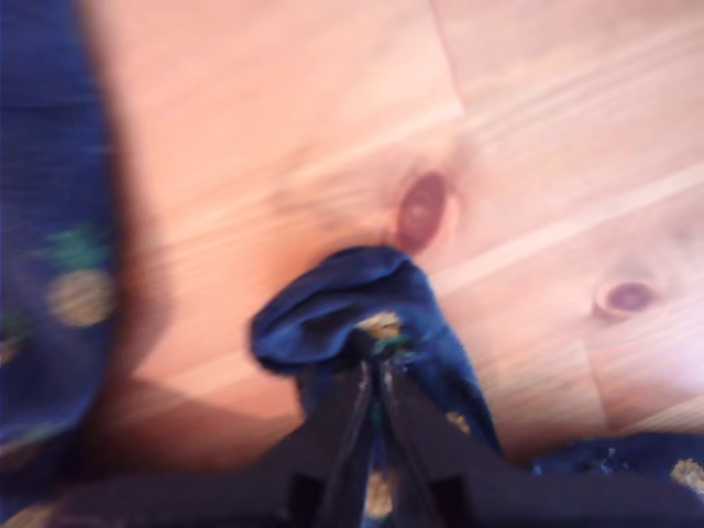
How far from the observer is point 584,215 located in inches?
6.13

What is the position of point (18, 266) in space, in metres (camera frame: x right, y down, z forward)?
(-0.088, -0.001, 0.129)

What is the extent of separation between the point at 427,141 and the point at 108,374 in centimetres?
12.2

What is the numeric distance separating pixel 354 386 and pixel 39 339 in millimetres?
91

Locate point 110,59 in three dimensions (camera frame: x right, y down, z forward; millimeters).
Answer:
(-64, -54, 128)

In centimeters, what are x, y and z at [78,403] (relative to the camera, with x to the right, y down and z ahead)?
(-8.0, 3.8, 14.3)

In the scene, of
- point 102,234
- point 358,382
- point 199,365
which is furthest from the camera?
point 199,365

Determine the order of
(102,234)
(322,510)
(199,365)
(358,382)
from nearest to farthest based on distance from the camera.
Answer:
1. (322,510)
2. (358,382)
3. (102,234)
4. (199,365)

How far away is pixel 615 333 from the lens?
17.3cm

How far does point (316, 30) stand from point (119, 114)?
0.186 ft

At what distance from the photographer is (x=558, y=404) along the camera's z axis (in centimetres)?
18.1

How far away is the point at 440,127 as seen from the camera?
142 millimetres

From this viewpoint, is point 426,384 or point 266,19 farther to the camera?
point 426,384

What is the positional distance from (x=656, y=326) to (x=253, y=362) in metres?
0.138

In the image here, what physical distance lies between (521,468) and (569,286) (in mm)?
75

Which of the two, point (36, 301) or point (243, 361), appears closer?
point (36, 301)

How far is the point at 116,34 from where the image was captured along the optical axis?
0.126m

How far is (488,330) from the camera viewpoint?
0.167 meters

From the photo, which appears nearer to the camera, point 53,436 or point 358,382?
point 358,382

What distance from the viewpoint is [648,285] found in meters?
0.167

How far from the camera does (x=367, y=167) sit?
0.144m

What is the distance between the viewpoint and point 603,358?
0.176m

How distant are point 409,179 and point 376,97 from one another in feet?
0.082
